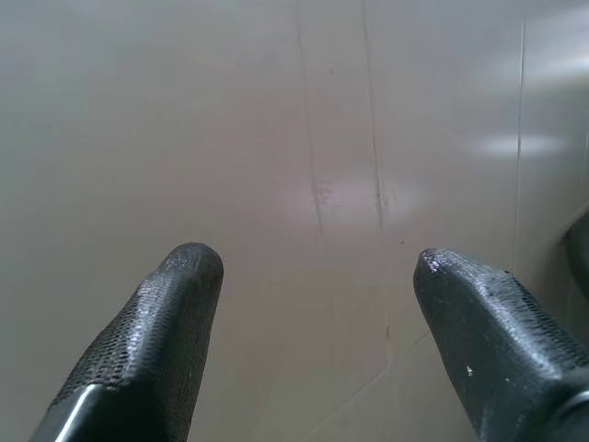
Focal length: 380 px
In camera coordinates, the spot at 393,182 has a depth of 0.22 meters.
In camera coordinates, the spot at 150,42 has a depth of 0.12 meters.
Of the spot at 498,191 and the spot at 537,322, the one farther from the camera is the spot at 498,191.
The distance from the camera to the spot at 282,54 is 0.16 meters.
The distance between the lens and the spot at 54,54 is 0.11 meters.
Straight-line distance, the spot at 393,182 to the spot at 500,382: 0.17 meters.
